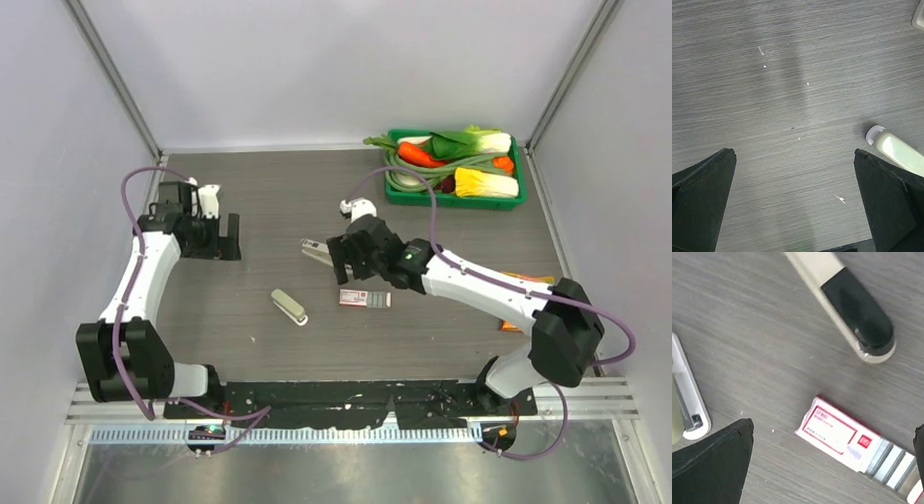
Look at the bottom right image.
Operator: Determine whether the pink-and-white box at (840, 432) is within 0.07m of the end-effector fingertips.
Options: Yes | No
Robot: No
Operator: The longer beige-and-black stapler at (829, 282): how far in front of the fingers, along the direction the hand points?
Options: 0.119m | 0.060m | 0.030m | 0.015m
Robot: 0.119m
